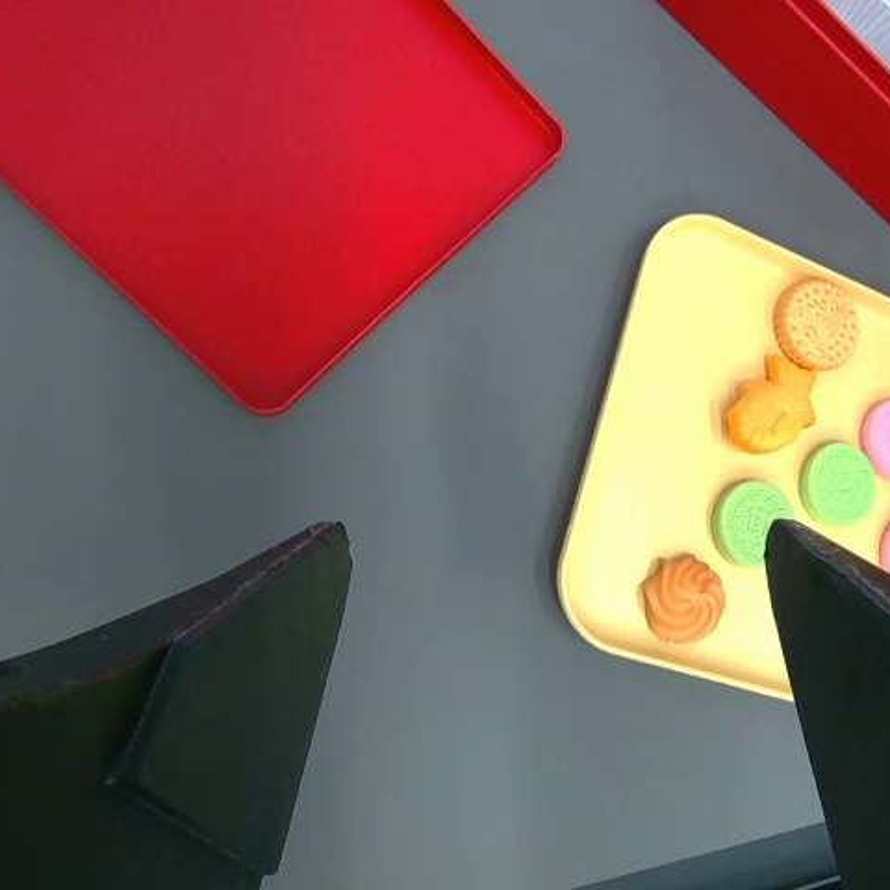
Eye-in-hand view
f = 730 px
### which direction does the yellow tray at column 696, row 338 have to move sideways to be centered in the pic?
left

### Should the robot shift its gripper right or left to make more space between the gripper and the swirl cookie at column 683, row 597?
left

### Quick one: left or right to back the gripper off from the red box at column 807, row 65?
left

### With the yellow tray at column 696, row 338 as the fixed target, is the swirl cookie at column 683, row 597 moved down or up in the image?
up

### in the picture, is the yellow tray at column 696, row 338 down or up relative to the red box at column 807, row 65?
down

